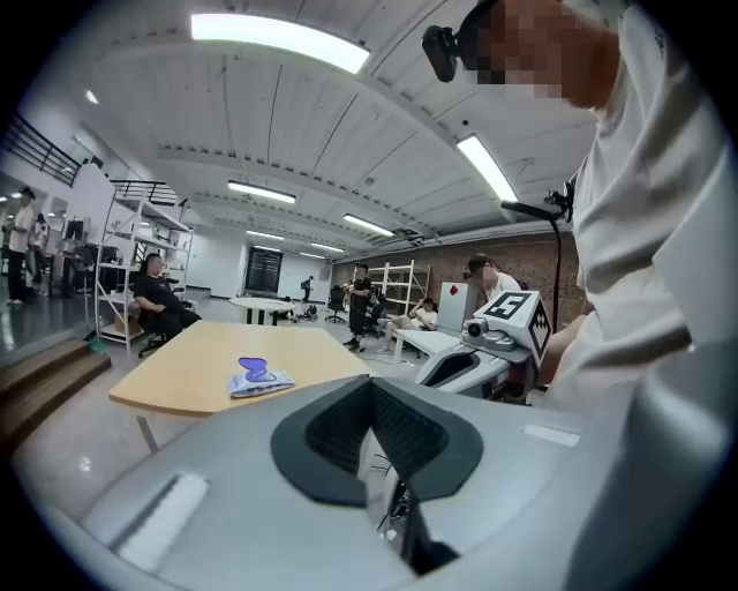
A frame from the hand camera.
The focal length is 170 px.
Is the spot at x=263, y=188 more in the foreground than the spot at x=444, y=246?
Yes
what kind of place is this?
a large indoor workshop or lab
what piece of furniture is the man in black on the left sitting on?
an office chair
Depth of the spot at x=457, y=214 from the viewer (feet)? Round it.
About 10 feet
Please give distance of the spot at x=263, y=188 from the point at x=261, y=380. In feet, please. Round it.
About 10 feet
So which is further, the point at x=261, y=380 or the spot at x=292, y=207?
The spot at x=292, y=207
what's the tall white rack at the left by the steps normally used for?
storing things on shelves
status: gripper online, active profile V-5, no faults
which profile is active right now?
V-5
